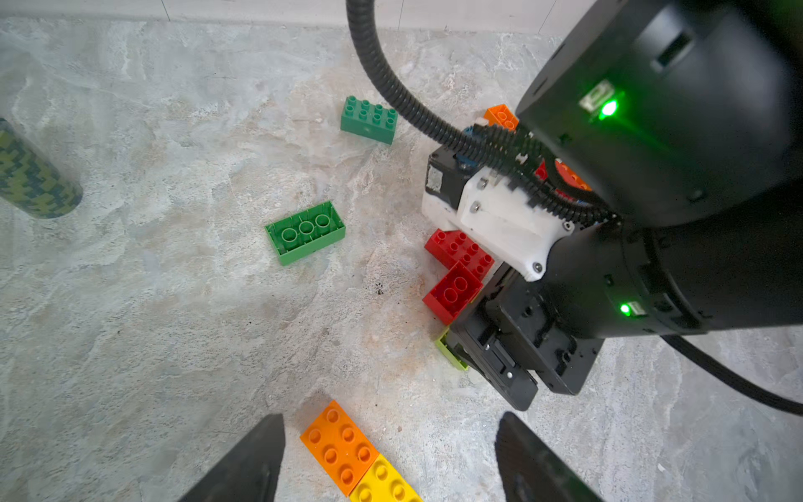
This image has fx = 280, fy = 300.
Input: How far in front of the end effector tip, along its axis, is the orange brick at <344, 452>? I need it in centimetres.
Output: 5.4 centimetres forward.
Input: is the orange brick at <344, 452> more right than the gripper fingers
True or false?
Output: False.
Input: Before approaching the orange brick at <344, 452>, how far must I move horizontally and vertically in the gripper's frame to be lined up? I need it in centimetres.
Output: 3.1 centimetres left and 10.6 centimetres down.
